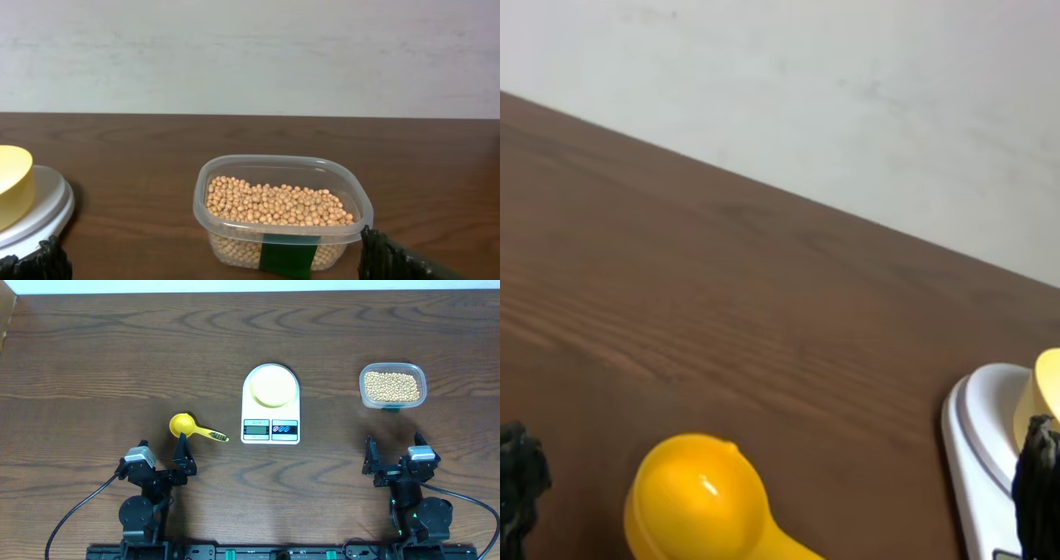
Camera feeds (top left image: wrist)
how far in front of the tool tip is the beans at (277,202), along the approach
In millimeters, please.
181 mm in the pointing direction.
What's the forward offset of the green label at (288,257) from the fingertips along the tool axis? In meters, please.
Roughly 0.13 m ahead of the tips.
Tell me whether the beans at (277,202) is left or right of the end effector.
Right, judging by the image.
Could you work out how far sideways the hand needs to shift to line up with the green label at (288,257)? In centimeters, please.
Around 7 cm to the right.
